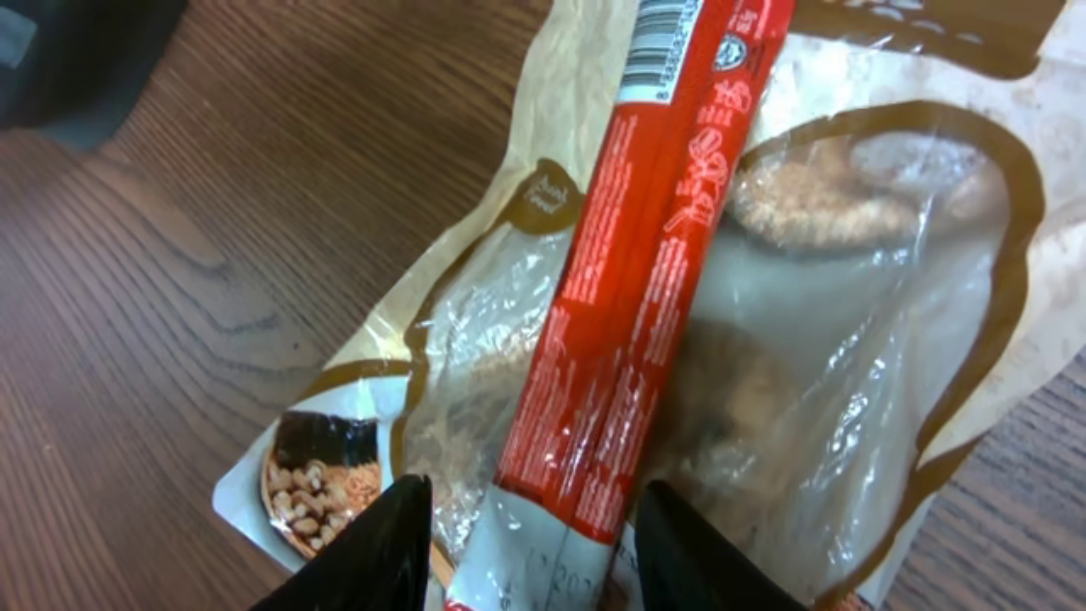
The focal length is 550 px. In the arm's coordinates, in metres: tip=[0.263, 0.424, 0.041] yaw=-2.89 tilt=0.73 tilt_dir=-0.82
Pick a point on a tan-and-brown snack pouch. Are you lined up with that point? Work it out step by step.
Tan-and-brown snack pouch: pixel (888, 316)
Where the gripper would land, going straight down: (558, 497)
Error right in the picture: about 0.059 m
Error up in the picture: about 0.034 m
Picture right, in the arm's axes = (cos(yaw), sin(yaw)) = (cos(-2.89), sin(-2.89)) = (-0.969, -0.249)
Picture up, in the arm's axes = (-sin(yaw), cos(yaw)) = (0.249, -0.969)
Move = error right * picture right + error up * picture up = 0.059 * (-0.969, -0.249) + 0.034 * (0.249, -0.969) = (-0.049, -0.048) m
New position = tip + move = (0.263, 0.424) + (-0.049, -0.048) = (0.214, 0.376) m
Distance to move = sqrt((-0.049)^2 + (-0.048)^2) = 0.069 m
Lined up (within 0.02 m)? 0.069 >= 0.02, so no
